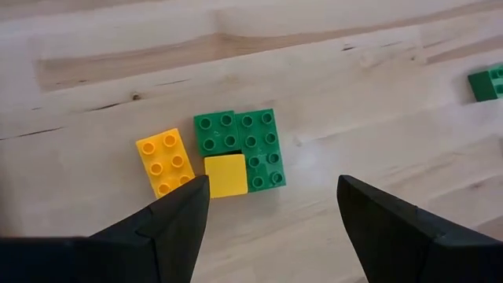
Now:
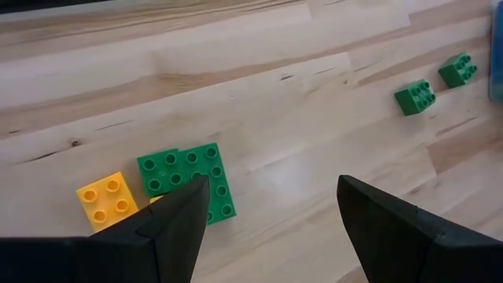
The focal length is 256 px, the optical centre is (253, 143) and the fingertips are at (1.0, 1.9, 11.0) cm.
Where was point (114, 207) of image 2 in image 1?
[170, 162]
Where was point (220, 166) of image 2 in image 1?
[274, 133]
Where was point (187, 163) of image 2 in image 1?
[242, 126]
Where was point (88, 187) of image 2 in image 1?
[147, 140]
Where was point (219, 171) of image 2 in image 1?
[273, 138]
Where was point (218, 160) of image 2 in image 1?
[273, 127]
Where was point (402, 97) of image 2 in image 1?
[477, 80]
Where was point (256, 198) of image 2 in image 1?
[306, 171]
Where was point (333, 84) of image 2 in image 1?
[399, 60]
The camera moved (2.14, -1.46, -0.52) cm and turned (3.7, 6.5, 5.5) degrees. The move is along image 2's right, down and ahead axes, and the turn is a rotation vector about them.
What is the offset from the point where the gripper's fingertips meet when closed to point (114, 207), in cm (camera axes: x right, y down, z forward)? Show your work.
Same point in image 1: (170, 162)
Lens distortion: small
Without the rotation = (170, 162) rotated by (-3.7, -6.5, -5.5) degrees = (139, 190)
Disparity in x = 139 - 114 = 25 px
Pixels from centre = 139 - 253 = -114 px
Depth = (focal length * move right - pixels from centre * move ahead) / disparity = (256 * 2.14 - (-114) * (-0.52)) / 25 = (547.84 - 59.28) / 25 = 488.56 / 25 = 19.5 cm
Right of the camera = (x - centre x) * depth / focal length = (114 - 253) * 19.5 / 256 = -10.6 cm
Down from the camera = (y - centre y) * depth / focal length = (207 - 143) * 19.5 / 256 = 4.9 cm
Offset = (right, down, depth) - fingertips = (-10.6, 4.9, 19.5) - (1.0, 1.9, 11.0) = (-11.6, 3.0, 8.5) cm
Would closing now pinch that exact spot? no
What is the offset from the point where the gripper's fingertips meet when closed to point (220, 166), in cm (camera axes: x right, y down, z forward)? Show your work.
Same point in image 1: (274, 133)
Lens distortion: small
Without the rotation = (274, 133) rotated by (-3.7, -6.5, -5.5) degrees = (245, 149)
Disparity in x = 245 - 220 = 25 px
Pixels from centre = 245 - 253 = -8 px
Depth = (focal length * move right - pixels from centre * move ahead) / disparity = (256 * 2.14 - (-8) * (-0.52)) / 25 = (547.84 - 4.16) / 25 = 543.68 / 25 = 21.7 cm
Right of the camera = (x - centre x) * depth / focal length = (220 - 253) * 21.7 / 256 = -2.8 cm
Down from the camera = (y - centre y) * depth / focal length = (166 - 143) * 21.7 / 256 = 1.9 cm
Offset = (right, down, depth) - fingertips = (-2.8, 1.9, 21.7) - (1.0, 1.9, 11.0) = (-3.8, 0.0, 10.7) cm
Would closing now pinch that exact spot? no
